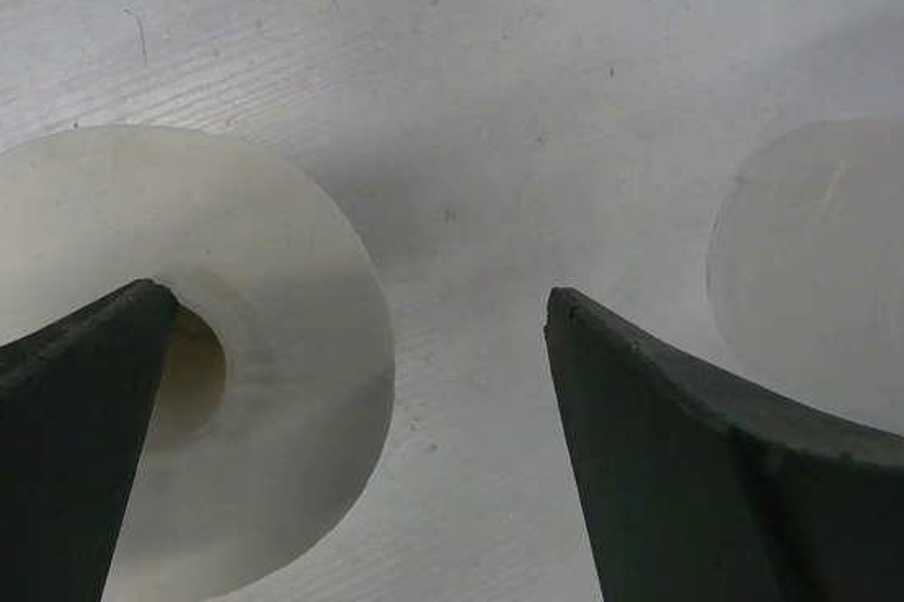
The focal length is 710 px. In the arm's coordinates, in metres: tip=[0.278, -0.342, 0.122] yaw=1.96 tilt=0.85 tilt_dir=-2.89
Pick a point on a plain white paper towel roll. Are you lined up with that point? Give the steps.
Plain white paper towel roll: pixel (893, 247)
Spot straight below the gripper: (350, 294)
Offset right in the image ≈ 0.149 m
Offset up in the image ≈ 0.008 m
Image right, in the arm's axes = (cos(yaw), sin(yaw)) = (cos(1.96), sin(1.96)) = (-0.379, 0.925)
Image up, in the arm's axes = (-sin(yaw), cos(yaw)) = (-0.925, -0.379)
Move = offset right × image right + offset up × image up = 0.149 × (-0.379, 0.925) + 0.008 × (-0.925, -0.379) = (-0.064, 0.135) m
Target = tip + move = (0.278, -0.342) + (-0.064, 0.135) = (0.214, -0.207) m
Length of the move = √((-0.064)² + 0.135²) = 0.149 m
Lined up (within 0.02 m)? 0.149 ≥ 0.02, so no
